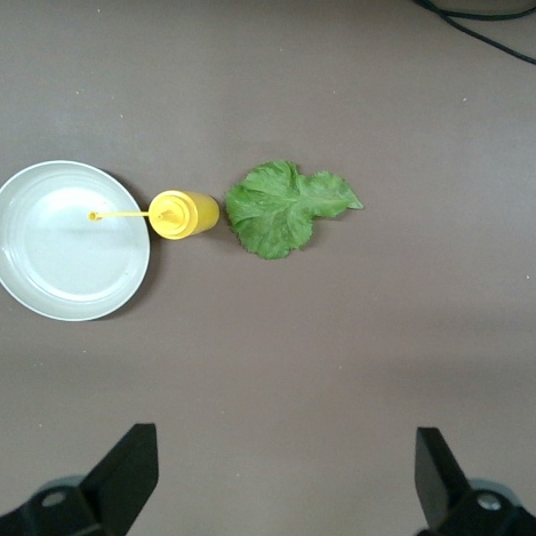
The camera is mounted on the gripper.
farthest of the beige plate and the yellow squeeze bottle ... the beige plate
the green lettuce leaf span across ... 14.3 cm
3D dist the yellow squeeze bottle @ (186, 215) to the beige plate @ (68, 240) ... 23.9 cm
